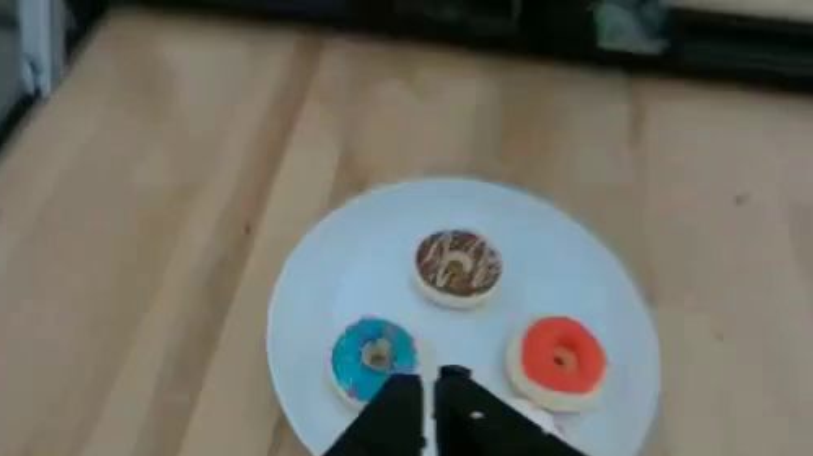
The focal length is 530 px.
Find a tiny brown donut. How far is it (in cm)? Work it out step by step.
Pixel: (457, 254)
Endpoints: (416, 269), (500, 269)
Apparent size = 500 - 416 = 84 px
Physical size ~ 4.4 cm
Distance = focal length * physical size / apparent size = 530 * 4.4 / 84 = 27.8 cm
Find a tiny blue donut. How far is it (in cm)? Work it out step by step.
Pixel: (373, 350)
Endpoints: (335, 379), (407, 332)
Apparent size = sqrt((407 - 335)**2 + (379 - 332)**2) = 86 px
Physical size ~ 4.1 cm
Distance = focal length * physical size / apparent size = 530 * 4.1 / 86 = 25.3 cm
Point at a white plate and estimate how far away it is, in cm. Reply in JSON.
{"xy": [344, 282], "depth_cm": 27.1}
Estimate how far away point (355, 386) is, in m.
0.241
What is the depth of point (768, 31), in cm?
38.4
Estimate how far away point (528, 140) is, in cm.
34.5
